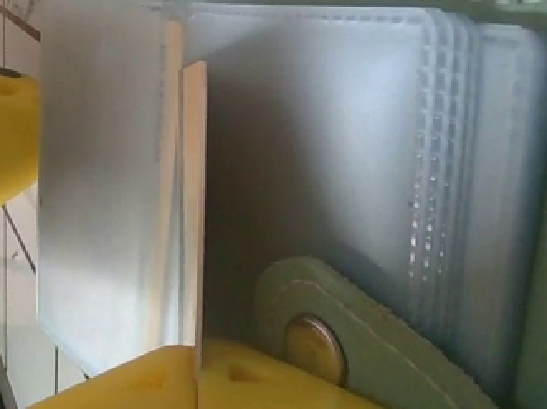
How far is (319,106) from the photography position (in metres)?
0.084

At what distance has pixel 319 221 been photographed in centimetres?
8.7

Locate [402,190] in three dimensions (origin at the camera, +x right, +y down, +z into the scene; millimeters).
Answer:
(14, -2, 76)

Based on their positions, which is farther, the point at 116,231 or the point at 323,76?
the point at 116,231

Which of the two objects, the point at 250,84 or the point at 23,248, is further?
the point at 23,248

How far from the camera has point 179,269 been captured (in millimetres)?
121

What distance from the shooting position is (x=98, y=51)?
0.140 meters

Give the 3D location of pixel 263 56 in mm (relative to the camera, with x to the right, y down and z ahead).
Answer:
(-1, -21, 91)

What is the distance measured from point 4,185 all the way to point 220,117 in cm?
13.3

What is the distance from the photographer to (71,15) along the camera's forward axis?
14.8 centimetres

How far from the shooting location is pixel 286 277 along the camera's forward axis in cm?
9.0

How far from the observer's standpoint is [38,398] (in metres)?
0.284

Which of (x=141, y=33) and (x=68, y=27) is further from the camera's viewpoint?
(x=68, y=27)

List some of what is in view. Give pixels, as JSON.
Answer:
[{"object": "card", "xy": [192, 215]}]

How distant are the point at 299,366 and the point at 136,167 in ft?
0.202

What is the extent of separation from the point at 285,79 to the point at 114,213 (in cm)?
7.0

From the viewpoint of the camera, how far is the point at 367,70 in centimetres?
7.7

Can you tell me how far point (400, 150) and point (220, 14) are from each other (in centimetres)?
3.9
